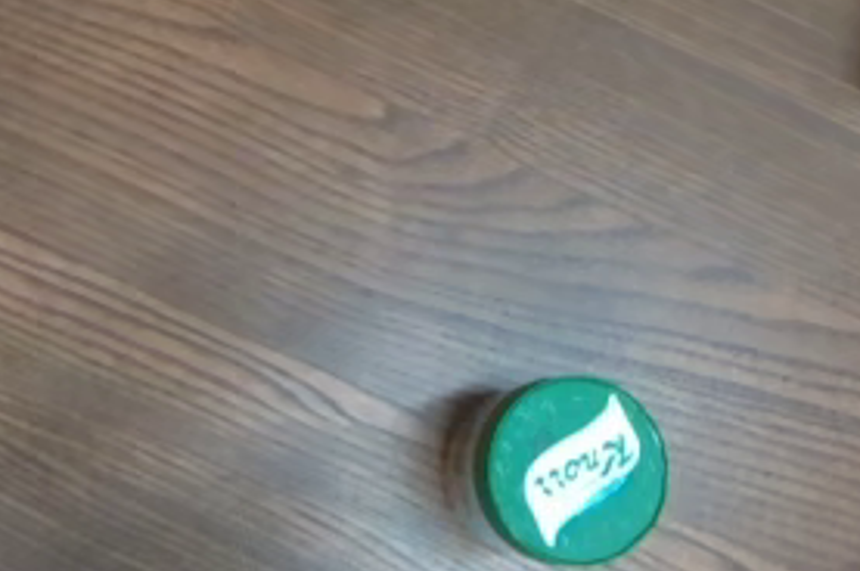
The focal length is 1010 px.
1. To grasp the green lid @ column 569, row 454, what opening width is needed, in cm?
6.7 cm
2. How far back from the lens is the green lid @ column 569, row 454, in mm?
348 mm
